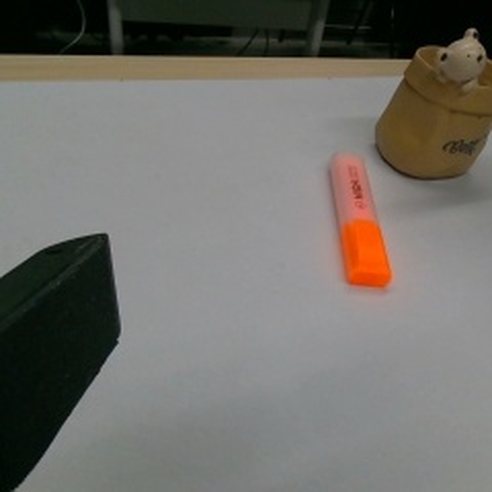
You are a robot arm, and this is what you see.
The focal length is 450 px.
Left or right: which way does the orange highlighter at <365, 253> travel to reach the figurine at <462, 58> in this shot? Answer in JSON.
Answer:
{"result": "right"}
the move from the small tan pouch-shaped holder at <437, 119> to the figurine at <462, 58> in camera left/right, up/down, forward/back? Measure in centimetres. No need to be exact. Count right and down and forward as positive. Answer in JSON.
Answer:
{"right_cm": 1, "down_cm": -3, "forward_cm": -3}
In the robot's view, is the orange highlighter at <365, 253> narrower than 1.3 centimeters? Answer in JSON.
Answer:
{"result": false}
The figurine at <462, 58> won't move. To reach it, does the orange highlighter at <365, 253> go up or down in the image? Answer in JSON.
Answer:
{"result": "up"}
